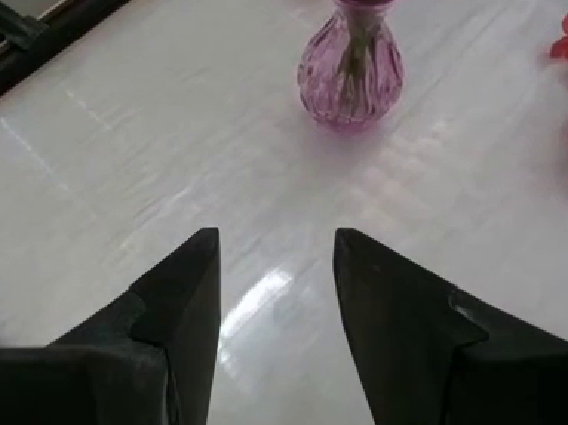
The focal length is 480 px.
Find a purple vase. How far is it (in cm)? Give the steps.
Pixel: (352, 65)
Edge pixels: (311, 40), (395, 45)
Apparent span = √((395 − 311)² + (45 − 40)²) = 84 px
Actual span ≈ 4.5 cm
Depth = focal length × actual span ÷ apparent span = 480 × 4.5 ÷ 84 = 25.7 cm
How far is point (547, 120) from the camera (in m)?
0.295
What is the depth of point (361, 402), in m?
0.237
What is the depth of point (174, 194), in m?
0.298
